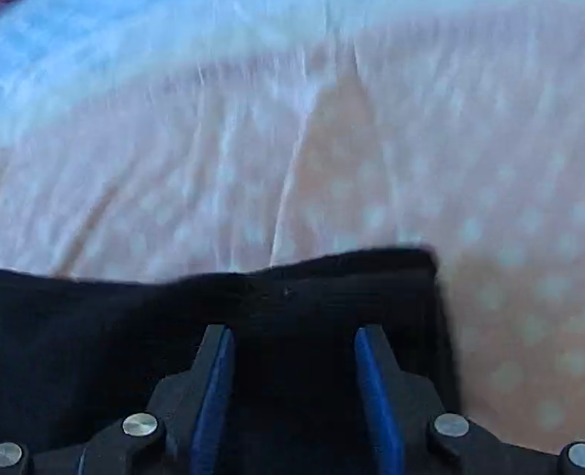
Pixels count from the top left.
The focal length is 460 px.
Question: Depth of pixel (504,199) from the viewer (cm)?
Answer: about 17.7 cm

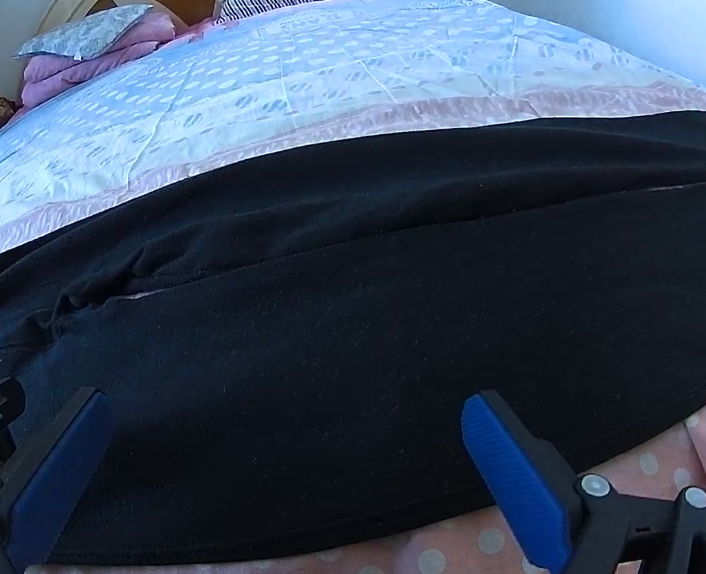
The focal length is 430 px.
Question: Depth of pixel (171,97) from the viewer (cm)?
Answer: about 60.3 cm

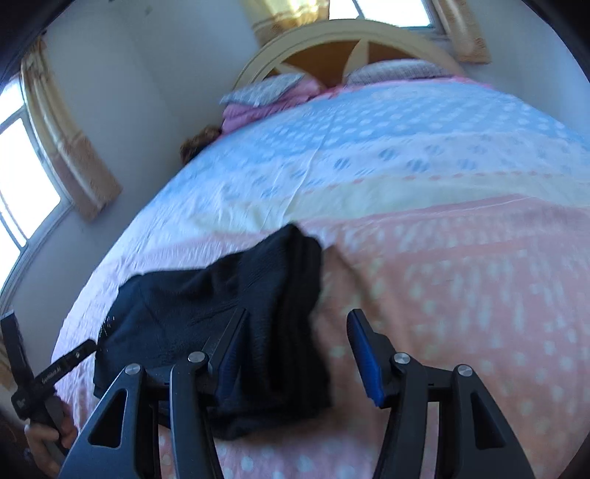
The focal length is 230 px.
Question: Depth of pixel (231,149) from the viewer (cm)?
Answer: about 70.5 cm

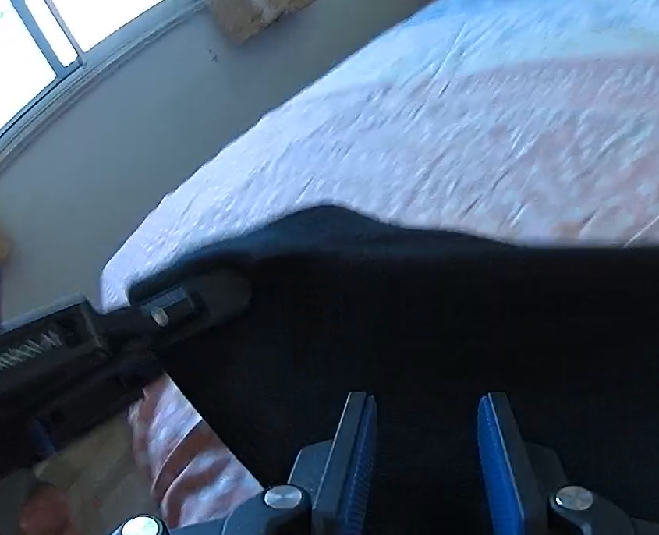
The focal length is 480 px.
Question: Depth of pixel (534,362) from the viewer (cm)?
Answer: about 15.8 cm

